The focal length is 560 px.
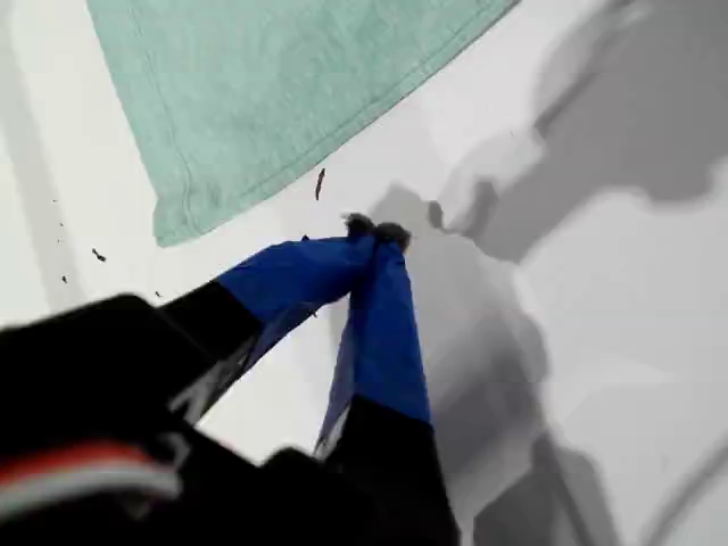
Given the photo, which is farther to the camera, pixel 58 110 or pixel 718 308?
pixel 58 110

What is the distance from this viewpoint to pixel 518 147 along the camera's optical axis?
0.524ft

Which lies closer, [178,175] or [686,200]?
[686,200]

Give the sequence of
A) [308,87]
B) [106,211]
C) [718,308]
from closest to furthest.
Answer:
[718,308] < [308,87] < [106,211]

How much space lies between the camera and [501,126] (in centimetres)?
16.1

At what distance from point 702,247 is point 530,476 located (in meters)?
0.082

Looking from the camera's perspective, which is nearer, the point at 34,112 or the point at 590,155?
the point at 590,155

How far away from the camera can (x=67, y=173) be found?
277mm

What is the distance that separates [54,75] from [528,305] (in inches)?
9.84

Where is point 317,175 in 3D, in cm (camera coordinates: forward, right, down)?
(19.7, -1.5, -3.5)

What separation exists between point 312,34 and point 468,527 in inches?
6.82

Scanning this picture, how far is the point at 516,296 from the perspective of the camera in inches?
6.53

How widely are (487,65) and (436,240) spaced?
0.053 metres

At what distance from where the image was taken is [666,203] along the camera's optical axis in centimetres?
14.3

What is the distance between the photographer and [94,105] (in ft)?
0.851

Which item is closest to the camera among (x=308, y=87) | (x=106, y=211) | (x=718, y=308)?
(x=718, y=308)

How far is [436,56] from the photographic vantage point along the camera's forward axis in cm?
16.9

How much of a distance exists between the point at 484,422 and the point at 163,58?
0.190 m

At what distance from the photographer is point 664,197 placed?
5.63 inches

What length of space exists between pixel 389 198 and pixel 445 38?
0.166 ft

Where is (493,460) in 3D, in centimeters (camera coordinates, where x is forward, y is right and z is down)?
(17.7, 4.2, 5.9)

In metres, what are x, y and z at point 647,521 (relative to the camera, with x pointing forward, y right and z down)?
(0.156, 0.080, 0.069)

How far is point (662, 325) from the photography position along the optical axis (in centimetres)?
14.7
